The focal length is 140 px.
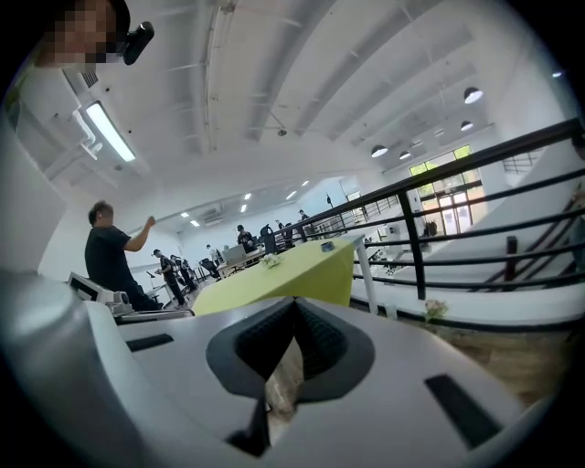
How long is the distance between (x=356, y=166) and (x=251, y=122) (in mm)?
4257

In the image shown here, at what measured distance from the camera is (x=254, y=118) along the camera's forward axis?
257.6cm

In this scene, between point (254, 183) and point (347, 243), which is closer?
point (347, 243)

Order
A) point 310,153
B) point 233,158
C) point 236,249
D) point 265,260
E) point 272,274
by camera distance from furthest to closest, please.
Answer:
1. point 310,153
2. point 233,158
3. point 236,249
4. point 265,260
5. point 272,274

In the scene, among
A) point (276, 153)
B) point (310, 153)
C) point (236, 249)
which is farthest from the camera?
point (310, 153)

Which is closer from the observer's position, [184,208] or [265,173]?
[184,208]

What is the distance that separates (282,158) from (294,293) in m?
3.894

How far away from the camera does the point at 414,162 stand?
4.394 m

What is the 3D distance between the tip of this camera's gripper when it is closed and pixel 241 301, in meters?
0.569

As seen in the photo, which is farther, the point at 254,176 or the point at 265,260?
the point at 254,176

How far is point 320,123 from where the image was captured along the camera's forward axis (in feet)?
11.874

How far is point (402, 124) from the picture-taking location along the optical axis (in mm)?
3498

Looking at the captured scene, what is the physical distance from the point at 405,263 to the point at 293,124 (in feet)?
13.853

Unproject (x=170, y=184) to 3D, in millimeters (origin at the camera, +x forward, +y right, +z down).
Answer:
(2428, -2750, -1079)

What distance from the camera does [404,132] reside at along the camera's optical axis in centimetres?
380.2

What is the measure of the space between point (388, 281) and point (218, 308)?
1.255m

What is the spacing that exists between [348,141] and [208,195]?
527.4 centimetres

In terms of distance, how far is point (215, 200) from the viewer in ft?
9.387

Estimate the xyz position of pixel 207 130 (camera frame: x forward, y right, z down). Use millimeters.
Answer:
(2114, -1670, -2011)

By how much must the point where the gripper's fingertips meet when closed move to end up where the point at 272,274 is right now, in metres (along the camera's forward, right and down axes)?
(0.705, -0.112, 0.206)

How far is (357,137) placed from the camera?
175.69 inches

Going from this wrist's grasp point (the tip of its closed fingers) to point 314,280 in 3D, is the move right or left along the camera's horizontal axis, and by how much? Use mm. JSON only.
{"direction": "right", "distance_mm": 123}

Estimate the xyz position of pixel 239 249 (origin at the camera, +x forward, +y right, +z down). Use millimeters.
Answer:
(2561, -1034, 330)

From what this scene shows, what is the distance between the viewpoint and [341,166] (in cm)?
466.5

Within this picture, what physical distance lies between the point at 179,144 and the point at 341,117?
442.0 cm

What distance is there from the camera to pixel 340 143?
15.637 feet

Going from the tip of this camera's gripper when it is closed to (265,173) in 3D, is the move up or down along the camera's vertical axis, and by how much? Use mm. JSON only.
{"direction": "up", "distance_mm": 1593}
